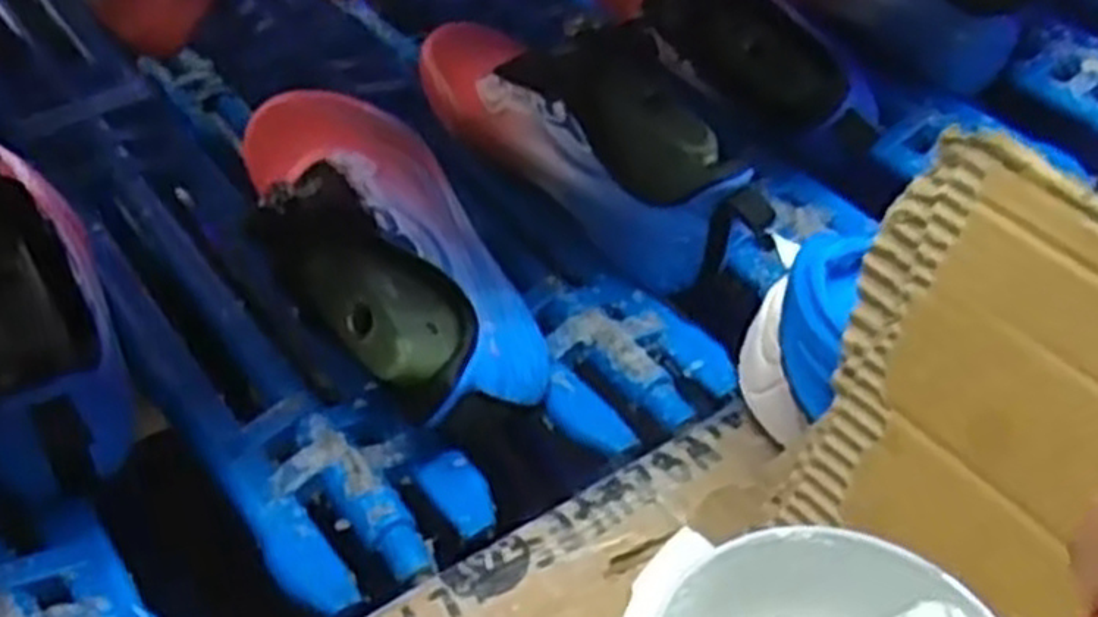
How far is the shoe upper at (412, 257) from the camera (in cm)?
54.7
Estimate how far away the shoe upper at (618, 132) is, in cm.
59.9
